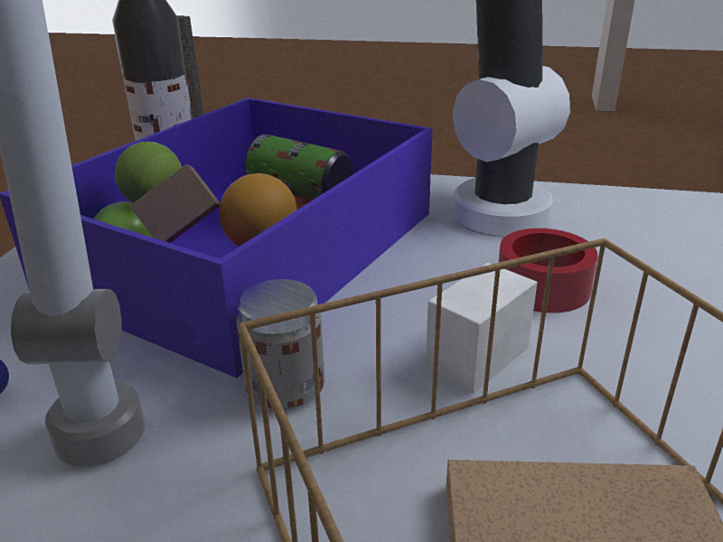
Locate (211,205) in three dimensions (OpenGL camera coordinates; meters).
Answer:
(-0.152, 0.066, -0.672)

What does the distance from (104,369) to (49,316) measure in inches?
2.46

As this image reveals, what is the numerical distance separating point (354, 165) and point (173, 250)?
403 mm

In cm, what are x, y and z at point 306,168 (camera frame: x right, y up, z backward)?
(-6.4, 12.0, -77.8)

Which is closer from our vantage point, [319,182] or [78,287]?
[78,287]

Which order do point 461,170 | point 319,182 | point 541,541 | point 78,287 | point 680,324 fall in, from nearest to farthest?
point 541,541
point 78,287
point 680,324
point 319,182
point 461,170

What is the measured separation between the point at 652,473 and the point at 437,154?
250.8 centimetres

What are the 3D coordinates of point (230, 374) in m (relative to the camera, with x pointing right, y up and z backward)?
(-0.121, -0.095, -0.612)

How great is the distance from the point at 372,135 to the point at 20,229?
0.525 m

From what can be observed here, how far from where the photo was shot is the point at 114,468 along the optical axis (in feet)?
1.696

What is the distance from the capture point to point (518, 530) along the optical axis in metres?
0.427

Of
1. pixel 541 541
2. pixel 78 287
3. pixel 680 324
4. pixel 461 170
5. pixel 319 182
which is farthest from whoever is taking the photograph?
pixel 461 170

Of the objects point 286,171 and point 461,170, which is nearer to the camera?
point 286,171

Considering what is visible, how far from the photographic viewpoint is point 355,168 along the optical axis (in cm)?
92.5

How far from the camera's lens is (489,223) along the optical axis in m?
0.833

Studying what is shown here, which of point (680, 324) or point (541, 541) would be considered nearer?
point (541, 541)

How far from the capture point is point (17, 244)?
0.711 meters

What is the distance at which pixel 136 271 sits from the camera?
2.025 feet

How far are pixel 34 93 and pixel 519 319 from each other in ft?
1.388

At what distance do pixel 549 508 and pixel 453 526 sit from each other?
2.63 inches

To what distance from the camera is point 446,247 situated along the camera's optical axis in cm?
82.1

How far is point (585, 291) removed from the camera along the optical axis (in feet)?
2.273

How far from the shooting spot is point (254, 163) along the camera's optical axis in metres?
0.813
